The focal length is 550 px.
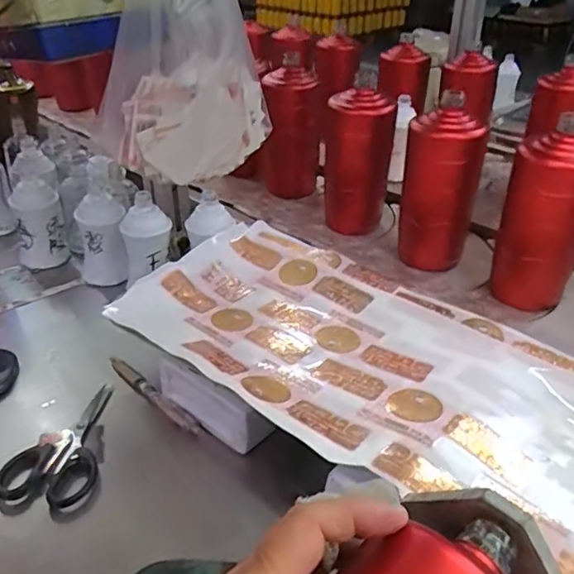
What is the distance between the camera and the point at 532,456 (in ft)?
1.258

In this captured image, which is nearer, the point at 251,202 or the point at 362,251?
the point at 362,251

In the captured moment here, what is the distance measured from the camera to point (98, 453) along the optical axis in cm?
44.7

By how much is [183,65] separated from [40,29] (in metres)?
0.128

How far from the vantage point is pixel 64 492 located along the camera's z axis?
0.402m

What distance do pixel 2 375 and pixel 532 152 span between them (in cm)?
53.8

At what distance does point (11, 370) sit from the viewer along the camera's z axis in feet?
1.699

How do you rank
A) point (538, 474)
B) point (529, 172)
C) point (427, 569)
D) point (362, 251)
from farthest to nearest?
point (362, 251) → point (529, 172) → point (538, 474) → point (427, 569)

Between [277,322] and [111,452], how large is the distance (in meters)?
0.183

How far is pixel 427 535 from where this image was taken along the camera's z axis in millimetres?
236

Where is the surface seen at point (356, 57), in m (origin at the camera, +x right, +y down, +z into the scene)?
(0.125, -0.415, 0.993)

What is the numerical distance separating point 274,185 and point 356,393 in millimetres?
462

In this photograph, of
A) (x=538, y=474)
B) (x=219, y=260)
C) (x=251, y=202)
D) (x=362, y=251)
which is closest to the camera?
(x=538, y=474)

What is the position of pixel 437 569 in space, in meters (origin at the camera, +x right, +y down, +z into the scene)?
(0.062, 0.117, 0.227)

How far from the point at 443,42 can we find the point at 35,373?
972 millimetres

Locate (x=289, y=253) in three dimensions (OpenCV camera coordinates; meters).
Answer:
(0.003, -0.036, 0.597)

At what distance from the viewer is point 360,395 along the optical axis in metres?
0.429

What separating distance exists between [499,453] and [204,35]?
0.437 meters

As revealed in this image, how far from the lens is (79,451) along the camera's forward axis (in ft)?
1.444

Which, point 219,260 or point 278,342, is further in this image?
point 219,260

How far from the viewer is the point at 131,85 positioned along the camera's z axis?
0.525 metres

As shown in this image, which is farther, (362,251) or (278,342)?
(362,251)

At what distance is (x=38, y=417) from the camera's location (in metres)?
0.482
